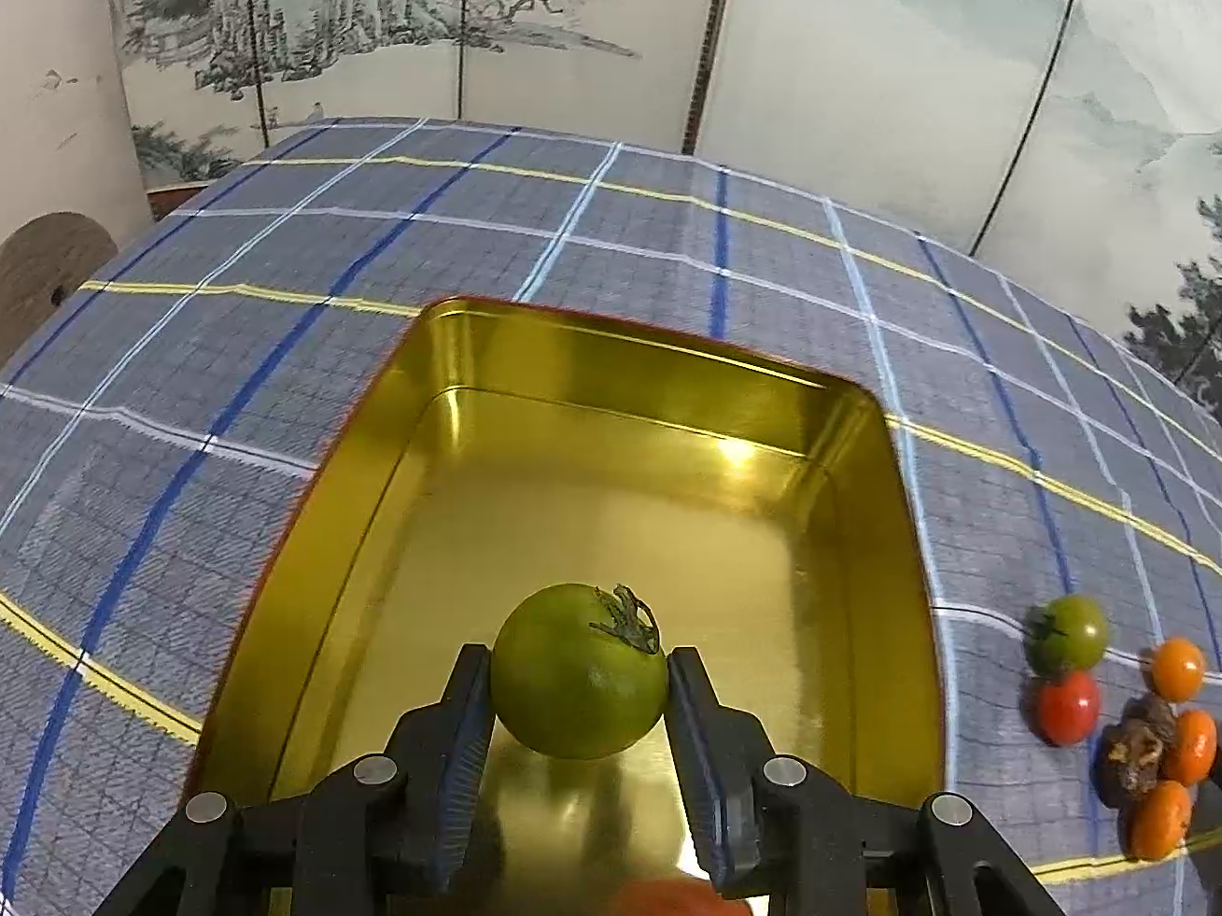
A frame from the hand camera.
(1) Does the large green tomato seen at (576, 656) fit in 2 centimetres of space side to side?
[a] No [b] Yes
Solution: a
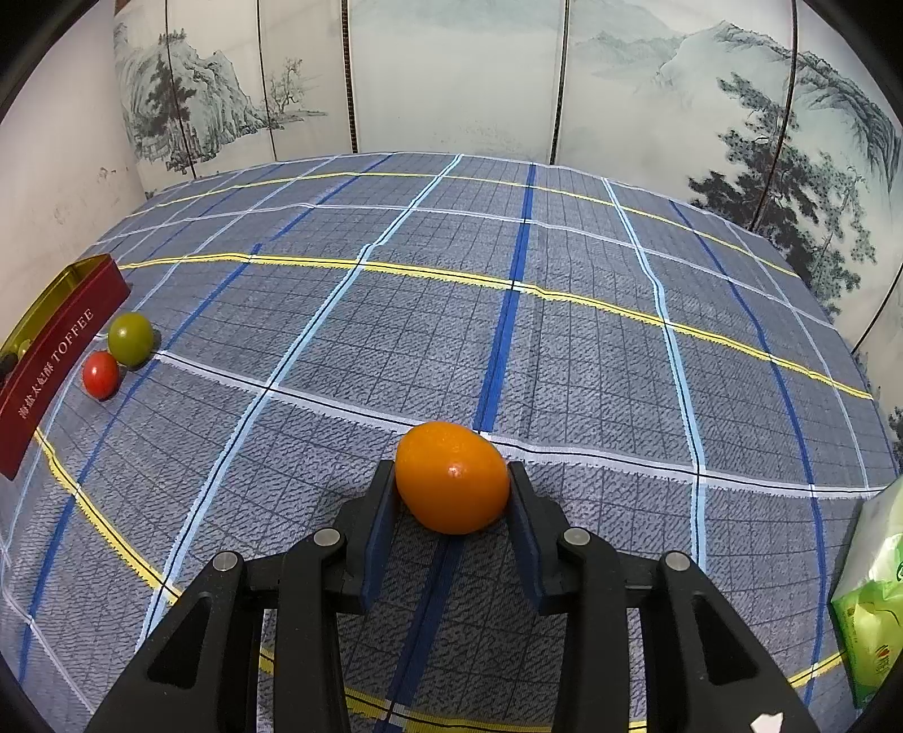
(2) Does the glossy orange oval fruit seen at (450, 472) fit in 6 centimetres of space side to side?
[a] No [b] Yes
Solution: b
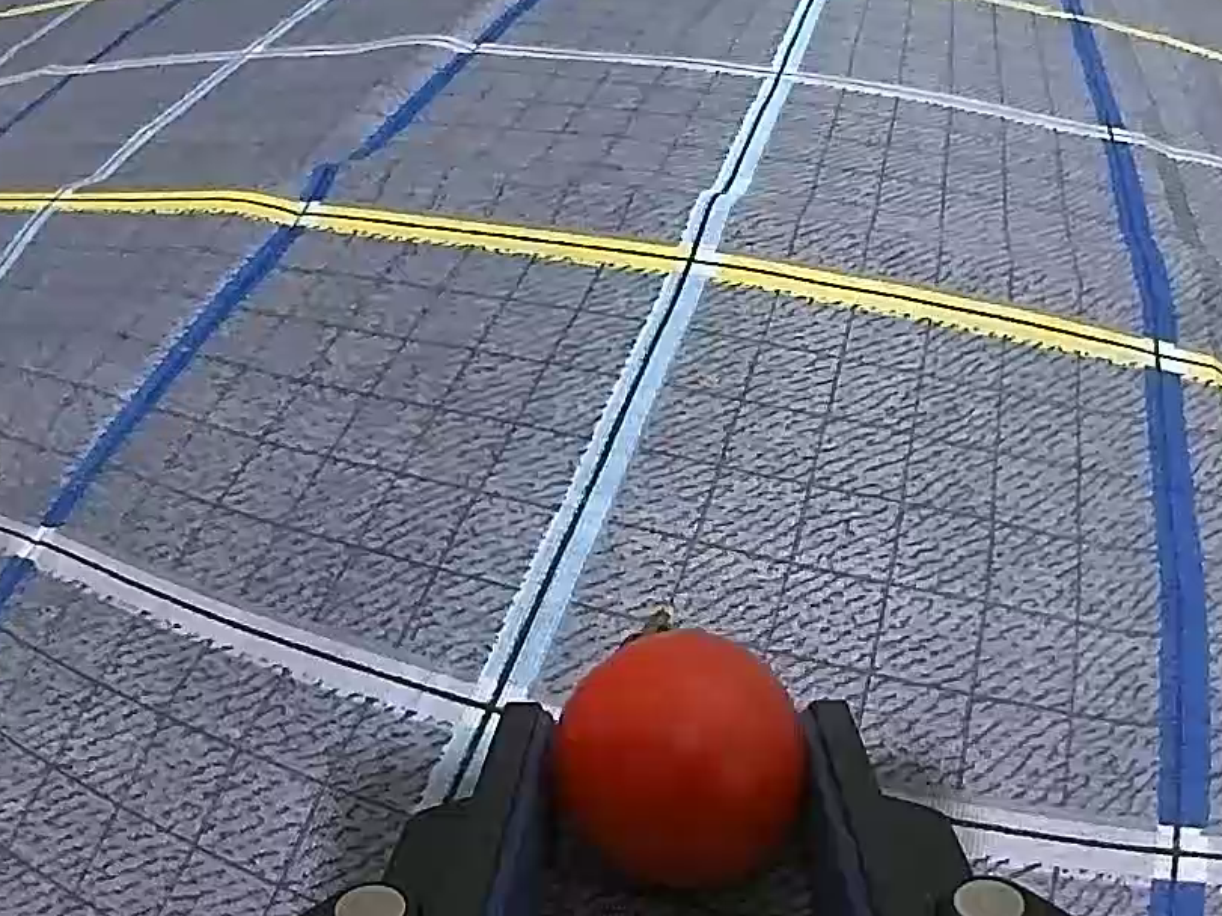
(3) Does the red tomato seen at (677, 738) fit in 1.5 centimetres of space side to side?
[a] No [b] Yes
Solution: a
